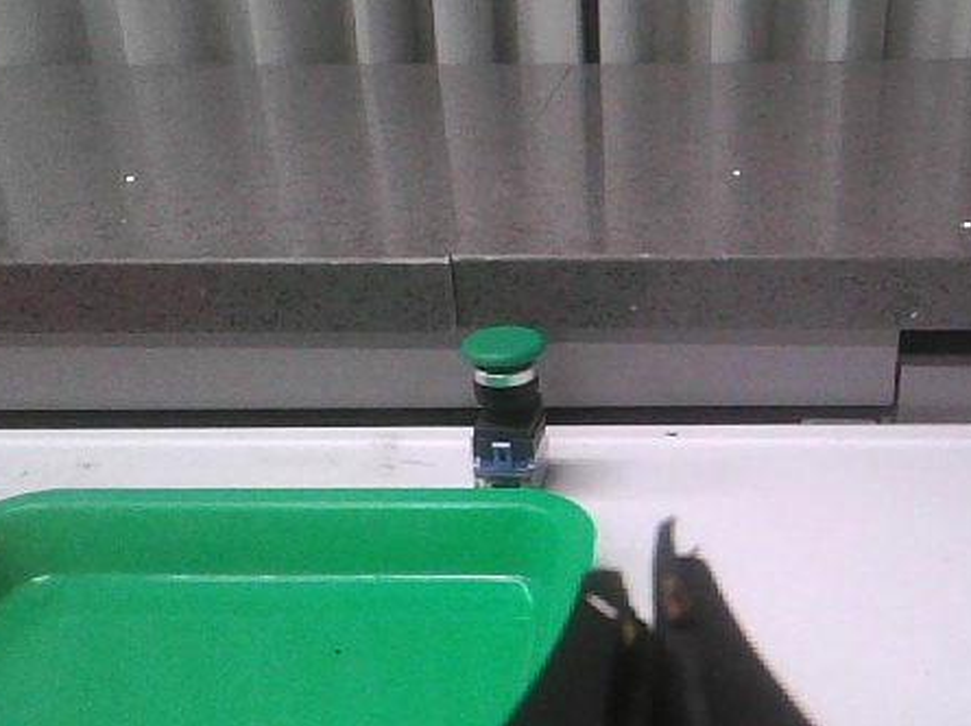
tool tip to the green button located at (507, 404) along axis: 340 mm.
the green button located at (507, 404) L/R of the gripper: Left.
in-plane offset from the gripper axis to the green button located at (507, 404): Left 59 mm, down 117 mm.
